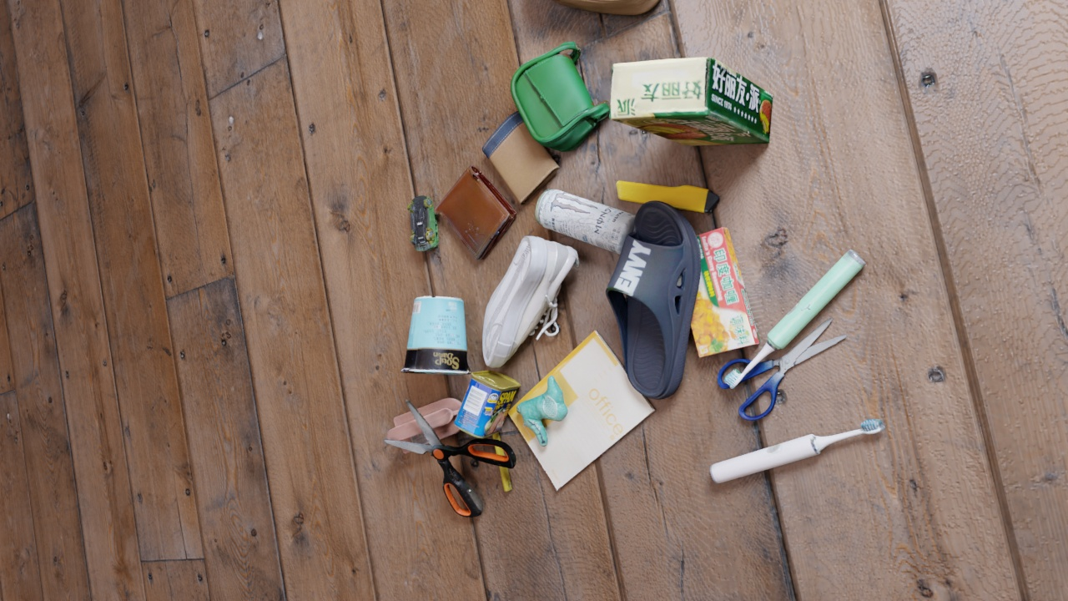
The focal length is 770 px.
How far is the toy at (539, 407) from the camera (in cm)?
113.6
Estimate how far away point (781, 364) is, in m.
0.962
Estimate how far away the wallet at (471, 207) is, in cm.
120.5
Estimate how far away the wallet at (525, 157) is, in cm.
115.4
